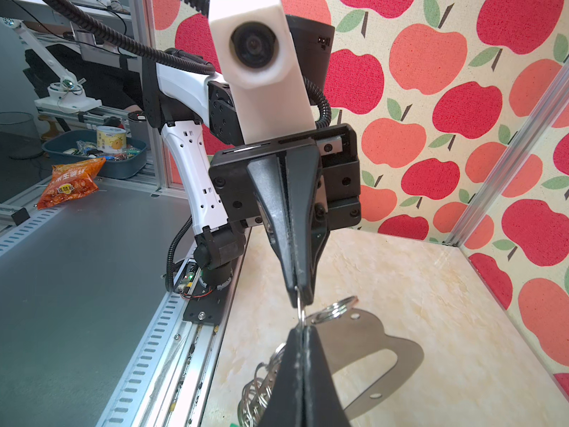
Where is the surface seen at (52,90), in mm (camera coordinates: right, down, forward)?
(-907, -456, 993)

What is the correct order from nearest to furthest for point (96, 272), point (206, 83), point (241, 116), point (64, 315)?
point (241, 116) → point (206, 83) → point (64, 315) → point (96, 272)

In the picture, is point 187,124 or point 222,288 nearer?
point 187,124

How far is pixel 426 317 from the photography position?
22.09 inches

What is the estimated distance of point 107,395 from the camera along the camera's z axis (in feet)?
1.25

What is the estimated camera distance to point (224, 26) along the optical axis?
10.4 cm

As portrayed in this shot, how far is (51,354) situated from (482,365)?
2.603 ft

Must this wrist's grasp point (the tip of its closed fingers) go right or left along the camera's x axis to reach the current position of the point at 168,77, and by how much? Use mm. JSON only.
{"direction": "left", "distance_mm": 182}

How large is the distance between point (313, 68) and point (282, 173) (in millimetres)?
106

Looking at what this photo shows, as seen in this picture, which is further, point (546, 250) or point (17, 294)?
point (546, 250)

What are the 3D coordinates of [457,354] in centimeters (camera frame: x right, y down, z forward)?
(37.3, 28.3, 50.0)

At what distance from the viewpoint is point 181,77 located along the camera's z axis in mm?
345

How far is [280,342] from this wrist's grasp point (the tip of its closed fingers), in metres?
0.42

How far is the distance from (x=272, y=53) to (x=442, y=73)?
66.4 centimetres

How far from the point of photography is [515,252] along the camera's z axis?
24.77 inches

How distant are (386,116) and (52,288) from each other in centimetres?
82.6

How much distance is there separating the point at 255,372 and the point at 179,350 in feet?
0.45

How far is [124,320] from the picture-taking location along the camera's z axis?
0.46 metres

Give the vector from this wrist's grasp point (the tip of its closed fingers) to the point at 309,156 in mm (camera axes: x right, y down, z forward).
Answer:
(9, -79, 46)

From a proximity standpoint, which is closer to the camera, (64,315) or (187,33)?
(64,315)

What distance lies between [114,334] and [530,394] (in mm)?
797

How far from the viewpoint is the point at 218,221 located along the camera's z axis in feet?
1.52

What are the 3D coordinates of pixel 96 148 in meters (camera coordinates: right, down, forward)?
(-0.582, -0.193, 0.786)

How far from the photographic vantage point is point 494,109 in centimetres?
60.2

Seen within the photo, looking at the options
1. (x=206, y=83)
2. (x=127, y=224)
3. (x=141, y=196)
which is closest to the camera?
(x=206, y=83)

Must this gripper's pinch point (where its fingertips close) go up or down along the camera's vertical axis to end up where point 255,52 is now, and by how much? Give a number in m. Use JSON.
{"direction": "up", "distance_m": 0.120}

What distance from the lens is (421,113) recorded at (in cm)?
62.2
